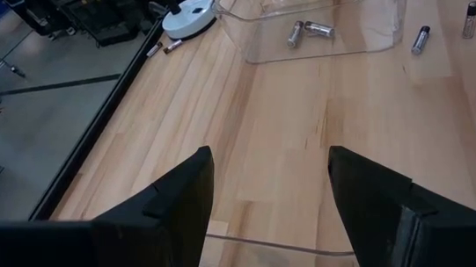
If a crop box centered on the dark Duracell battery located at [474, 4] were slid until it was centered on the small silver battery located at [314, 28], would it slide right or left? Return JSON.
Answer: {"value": "left"}
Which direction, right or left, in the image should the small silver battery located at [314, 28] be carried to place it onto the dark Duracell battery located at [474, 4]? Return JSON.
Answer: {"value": "right"}
